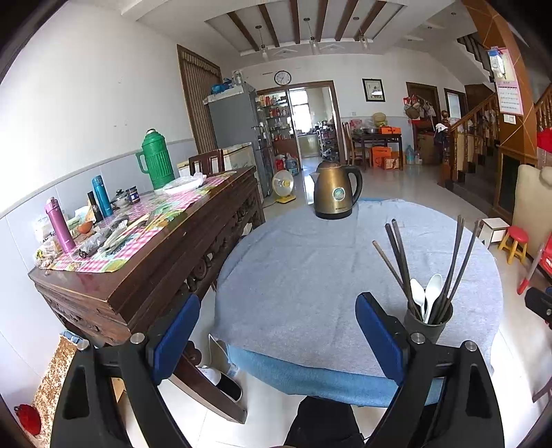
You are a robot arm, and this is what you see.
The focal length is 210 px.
Input: How far into the scene is the holder seen at column 427, row 328, counting from the camera? Report lengths in centimetres.
Output: 22.3
Input: Point to a brass kettle, then give the depth in centimetres.
Output: column 333, row 196, 75.4 centimetres
Input: Give the depth of the table seen at column 293, row 276 relative to the camera. Report lengths in centimetres.
Output: 54.5
Input: Is the spot at pixel column 313, row 229 more remote from the camera than the spot at pixel column 288, row 126? True or false?
Output: False.
Input: Could you work out the distance between the spot at pixel column 356, row 140 and the spot at pixel column 164, row 106? Report lengths in centimetres.
Output: 367.5
Input: Looking at this photo, what's the depth of the dark wooden sideboard seen at column 145, row 247? Report lengths in centimetres.
Output: 37.7
